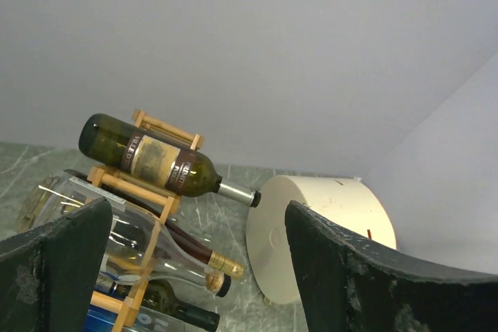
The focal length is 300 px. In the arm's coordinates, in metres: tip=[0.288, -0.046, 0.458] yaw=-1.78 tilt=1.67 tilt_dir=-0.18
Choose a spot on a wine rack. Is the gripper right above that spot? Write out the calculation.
Wine rack: at (103, 174)
Spot straight below the gripper: below the image
Error right in the image ~ -0.073 m
Error up in the image ~ 0.188 m
Image right, in the arm's axes = (cos(yaw), sin(yaw)) = (cos(-1.78), sin(-1.78)) = (-0.208, -0.978)
Image up, in the arm's axes = (-sin(yaw), cos(yaw)) = (0.978, -0.208)
Move = error right * image right + error up * image up = -0.073 * (-0.208, -0.978) + 0.188 * (0.978, -0.208) = (0.199, 0.032) m
Goal = tip + move = (0.288, -0.046) + (0.199, 0.032) = (0.487, -0.014) m
Length of the move = sqrt(0.199**2 + 0.032**2) = 0.202 m
Lined up (within 0.02 m)? 0.202 >= 0.02, so no
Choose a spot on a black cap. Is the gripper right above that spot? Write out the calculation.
Black cap: at (225, 287)
Spot straight below the gripper: below the image
Error right in the image ~ 0.108 m
Error up in the image ~ 0.065 m
Image right, in the arm's axes = (cos(yaw), sin(yaw)) = (cos(-1.78), sin(-1.78)) = (-0.208, -0.978)
Image up, in the arm's axes = (-sin(yaw), cos(yaw)) = (0.978, -0.208)
Move = error right * image right + error up * image up = 0.108 * (-0.208, -0.978) + 0.065 * (0.978, -0.208) = (0.041, -0.119) m
Goal = tip + move = (0.288, -0.046) + (0.041, -0.119) = (0.329, -0.165) m
Length of the move = sqrt(0.041**2 + (-0.119)**2) = 0.126 m
Lined up (within 0.02 m)? 0.126 >= 0.02, so no
